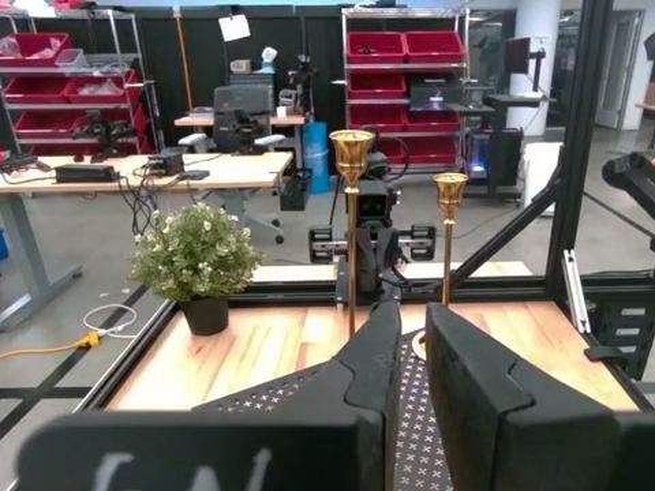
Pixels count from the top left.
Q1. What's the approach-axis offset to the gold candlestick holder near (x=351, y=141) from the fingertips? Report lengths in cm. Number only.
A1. 23.8

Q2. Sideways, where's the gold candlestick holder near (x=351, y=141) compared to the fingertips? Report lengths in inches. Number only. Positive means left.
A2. 1.1

